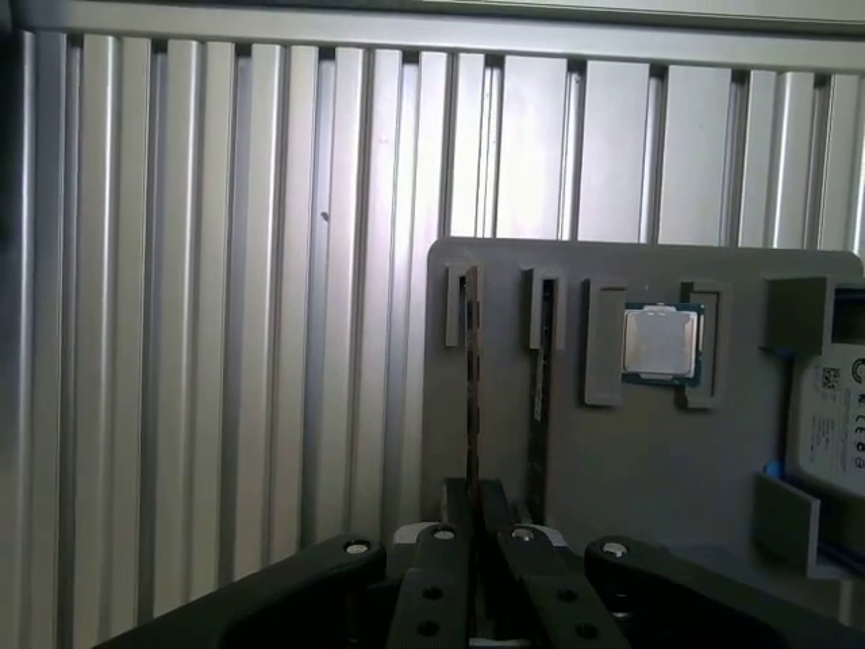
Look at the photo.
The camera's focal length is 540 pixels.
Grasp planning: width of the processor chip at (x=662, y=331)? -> 0.033 meters
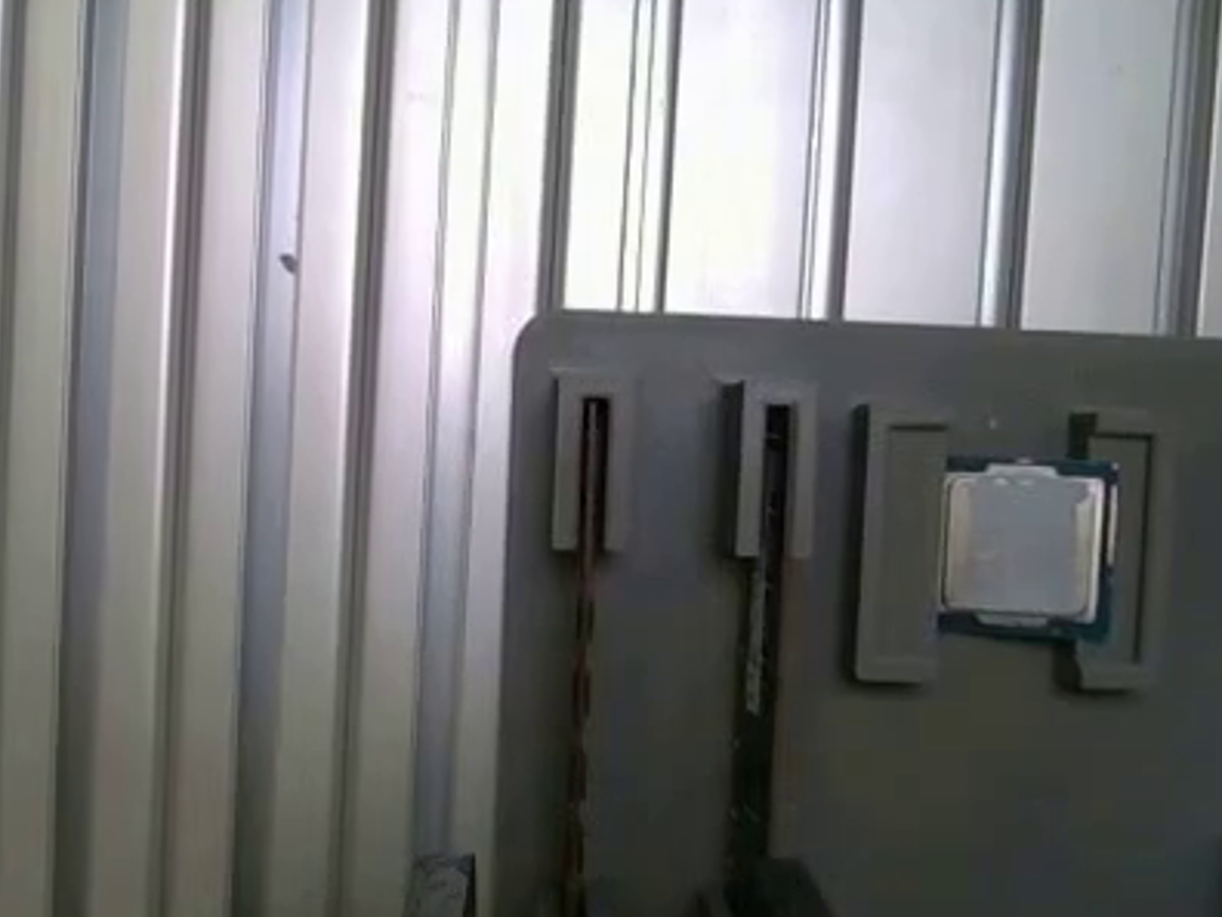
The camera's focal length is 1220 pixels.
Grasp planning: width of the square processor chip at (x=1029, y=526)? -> 0.034 meters
